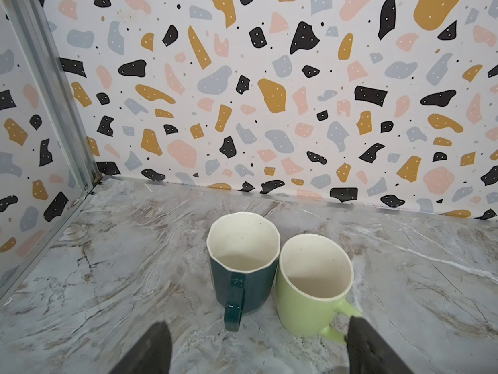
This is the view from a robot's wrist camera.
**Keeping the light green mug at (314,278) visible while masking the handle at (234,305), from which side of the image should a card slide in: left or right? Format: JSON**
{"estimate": "left"}

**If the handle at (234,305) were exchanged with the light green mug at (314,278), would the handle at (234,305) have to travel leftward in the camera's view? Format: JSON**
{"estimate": "no"}

